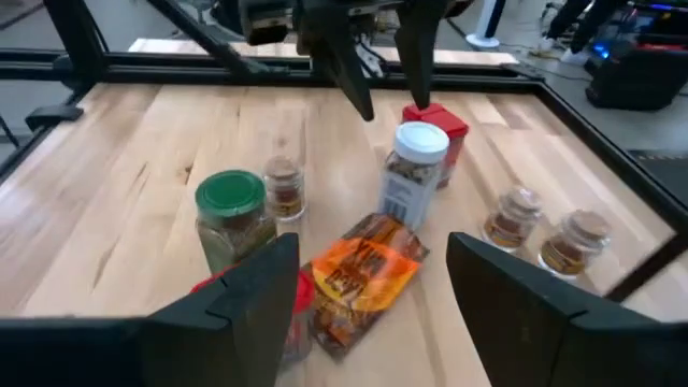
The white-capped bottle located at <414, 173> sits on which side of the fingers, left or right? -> I'd say right.
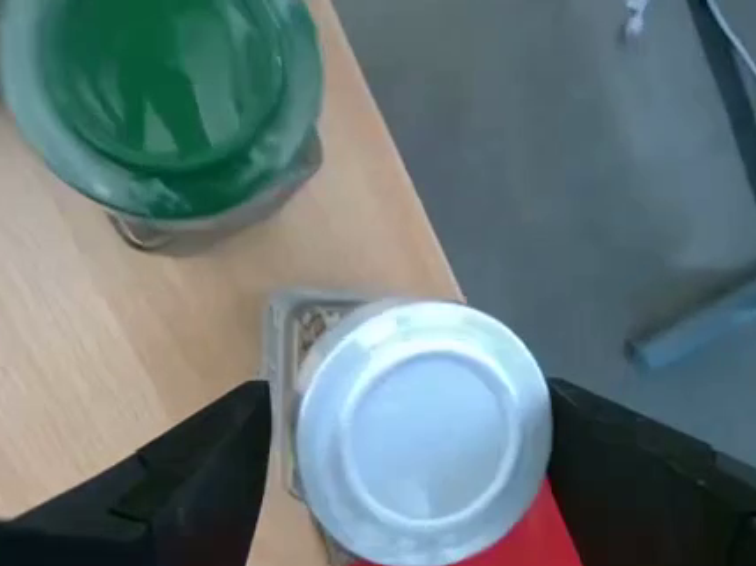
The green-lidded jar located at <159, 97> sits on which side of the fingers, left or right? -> I'd say left.
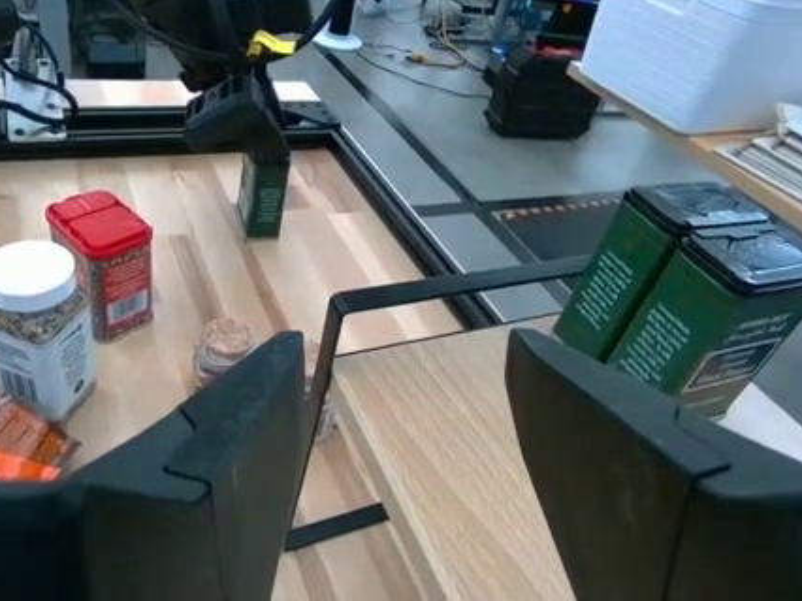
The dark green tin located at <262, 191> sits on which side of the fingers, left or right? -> I'd say left.
